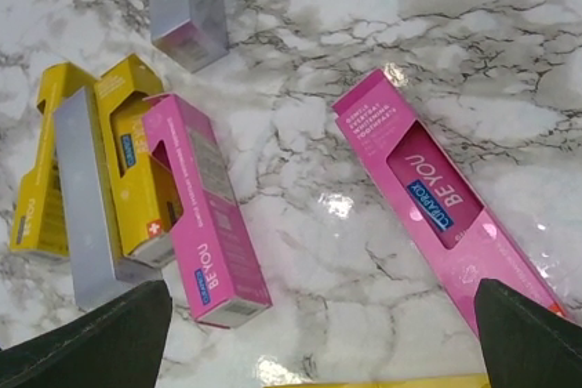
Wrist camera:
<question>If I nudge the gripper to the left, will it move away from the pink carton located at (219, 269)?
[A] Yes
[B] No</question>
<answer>B</answer>
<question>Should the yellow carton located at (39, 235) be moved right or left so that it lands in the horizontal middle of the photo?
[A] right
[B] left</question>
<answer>A</answer>
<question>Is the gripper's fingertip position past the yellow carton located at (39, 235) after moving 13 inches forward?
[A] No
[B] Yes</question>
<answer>B</answer>
